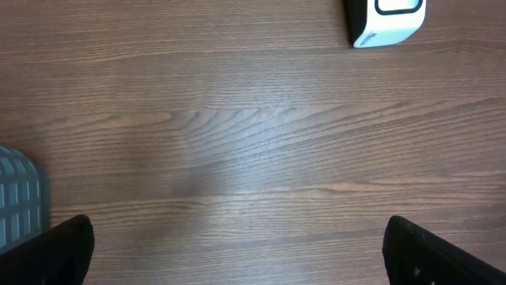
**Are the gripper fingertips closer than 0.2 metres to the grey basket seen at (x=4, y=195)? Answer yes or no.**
No

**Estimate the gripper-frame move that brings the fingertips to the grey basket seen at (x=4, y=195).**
Left 0.235 metres; down 0.109 metres; forward 0.153 metres

